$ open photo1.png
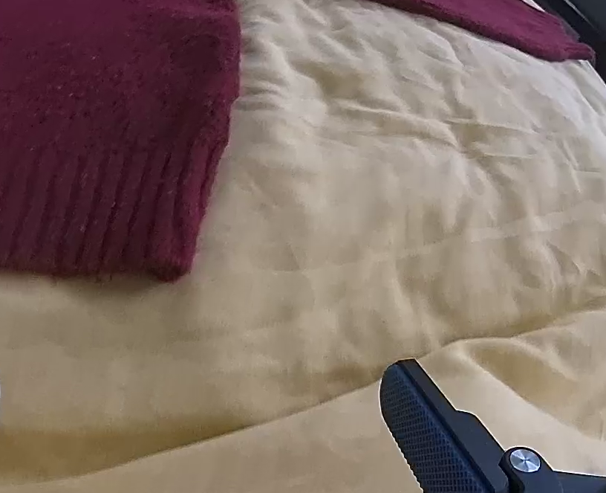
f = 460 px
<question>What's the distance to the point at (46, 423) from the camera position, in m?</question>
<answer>Looks like 0.164 m.</answer>
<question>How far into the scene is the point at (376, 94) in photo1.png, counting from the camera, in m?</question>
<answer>0.309 m from the camera.</answer>
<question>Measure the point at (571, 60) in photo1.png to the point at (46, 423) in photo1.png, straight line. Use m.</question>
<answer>It comes to 0.584 m.</answer>
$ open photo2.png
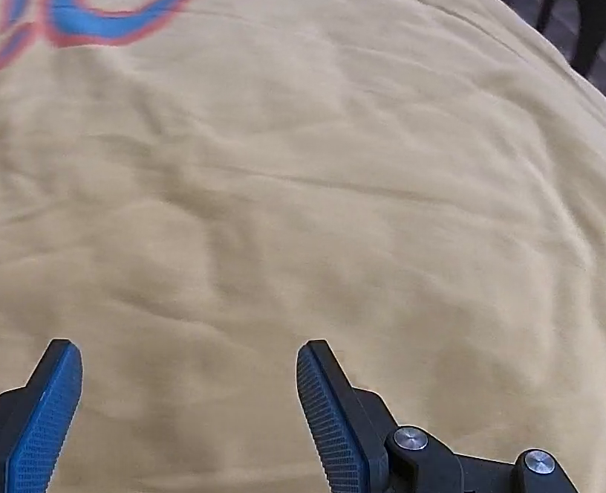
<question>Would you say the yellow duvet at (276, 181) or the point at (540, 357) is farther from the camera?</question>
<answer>The yellow duvet at (276, 181) is the farther one.</answer>
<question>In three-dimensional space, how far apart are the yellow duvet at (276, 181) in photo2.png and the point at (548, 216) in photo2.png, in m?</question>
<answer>That's roughly 0.128 m.</answer>
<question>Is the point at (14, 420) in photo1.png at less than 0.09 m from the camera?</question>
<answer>no</answer>
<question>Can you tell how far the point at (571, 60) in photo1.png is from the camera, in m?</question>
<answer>It's about 0.438 m away.</answer>
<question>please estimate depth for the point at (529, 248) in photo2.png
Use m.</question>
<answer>0.183 m.</answer>
